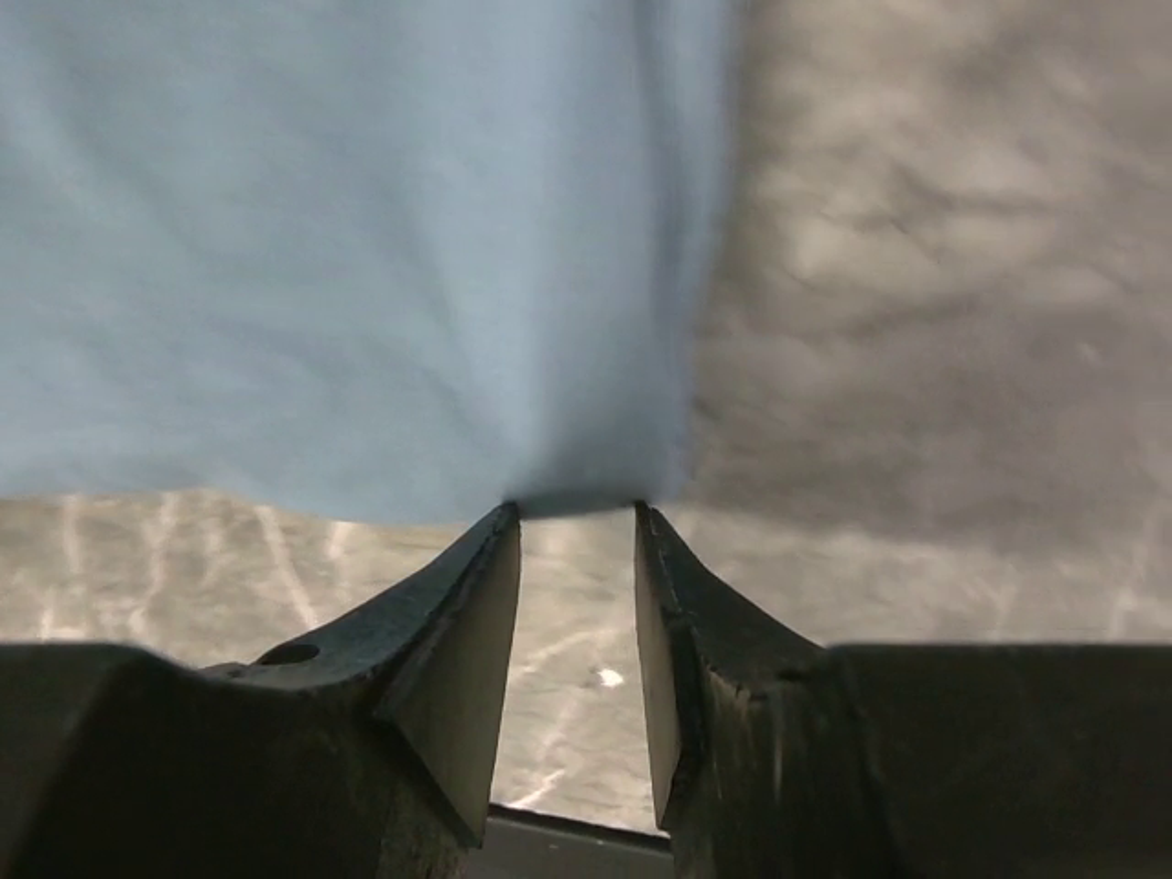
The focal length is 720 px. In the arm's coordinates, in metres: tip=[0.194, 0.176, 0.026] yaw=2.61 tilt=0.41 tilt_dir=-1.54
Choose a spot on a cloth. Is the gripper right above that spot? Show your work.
Cloth: at (363, 260)
Spot straight below the gripper: (592, 486)
Offset right in the picture ≈ -0.046 m
Offset up in the picture ≈ 0.050 m
Picture right, in the arm's axes = (cos(yaw), sin(yaw)) = (cos(2.61), sin(2.61)) = (-0.862, 0.507)
Picture up, in the arm's axes = (-sin(yaw), cos(yaw)) = (-0.507, -0.862)
Move = offset right × picture right + offset up × picture up = -0.046 × (-0.862, 0.507) + 0.050 × (-0.507, -0.862) = (0.014, -0.066) m
Target = tip + move = (0.194, 0.176) + (0.014, -0.066) = (0.208, 0.110) m
Length of the move = √(0.014² + (-0.066)²) = 0.067 m
Lined up (within 0.02 m)? 0.067 ≥ 0.02, so no
